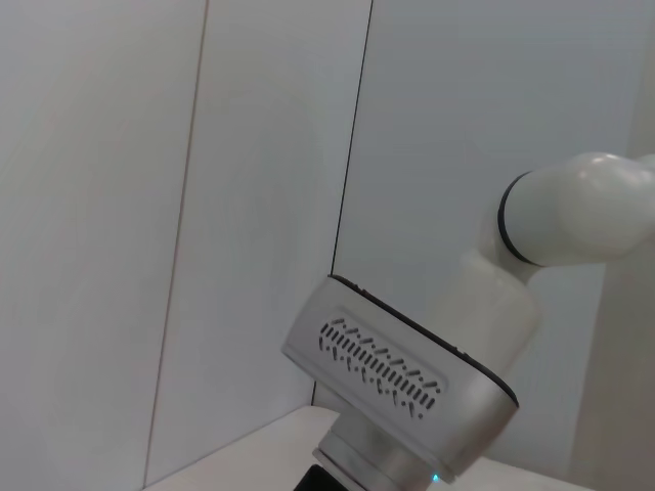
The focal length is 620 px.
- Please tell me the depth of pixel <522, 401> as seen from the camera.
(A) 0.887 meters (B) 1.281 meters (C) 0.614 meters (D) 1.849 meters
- A
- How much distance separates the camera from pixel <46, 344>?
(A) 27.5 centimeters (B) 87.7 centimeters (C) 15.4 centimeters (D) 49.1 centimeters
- D
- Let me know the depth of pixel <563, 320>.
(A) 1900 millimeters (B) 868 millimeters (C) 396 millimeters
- B
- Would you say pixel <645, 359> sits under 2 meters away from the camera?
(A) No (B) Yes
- B
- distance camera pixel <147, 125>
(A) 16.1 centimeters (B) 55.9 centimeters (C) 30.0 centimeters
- B
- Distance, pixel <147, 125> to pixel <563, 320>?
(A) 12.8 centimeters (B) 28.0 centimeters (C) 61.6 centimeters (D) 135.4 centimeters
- C
